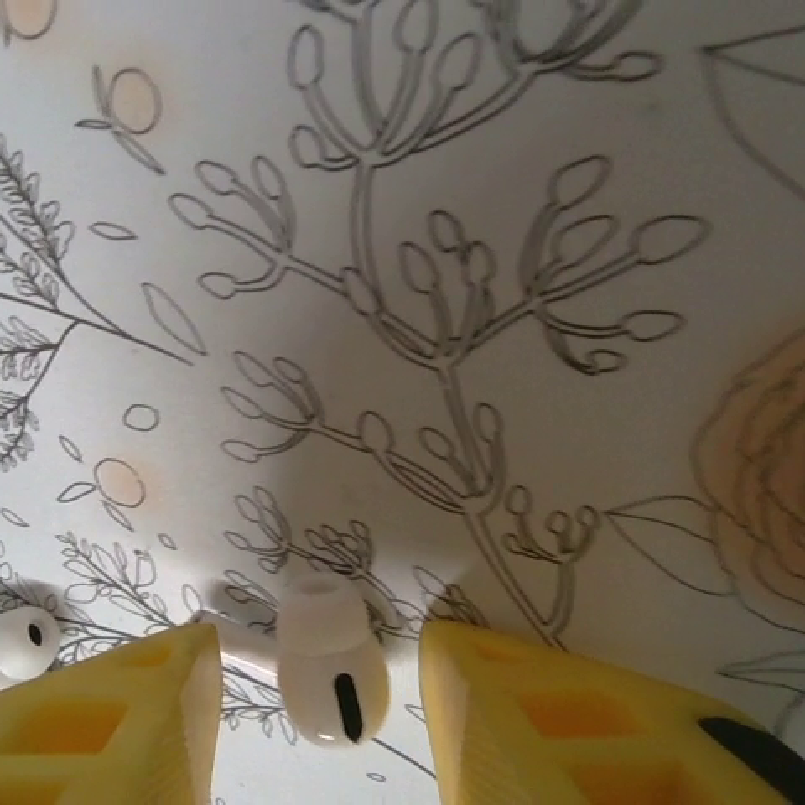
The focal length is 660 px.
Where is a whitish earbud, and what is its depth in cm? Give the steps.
Location: (332, 663)
Endpoints: (312, 575), (346, 746)
Size in the image = sqrt((346 - 312)^2 + (746 - 575)^2) = 174 px
Real size ≈ 2.3 cm
Depth = focal length * real size / size in the image = 660 * 2.3 / 174 = 8.7 cm
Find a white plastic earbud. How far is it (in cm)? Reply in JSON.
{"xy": [7, 649], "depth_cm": 11.6}
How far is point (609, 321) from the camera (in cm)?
6.5
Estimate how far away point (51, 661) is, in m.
0.12
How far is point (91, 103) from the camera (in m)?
0.08
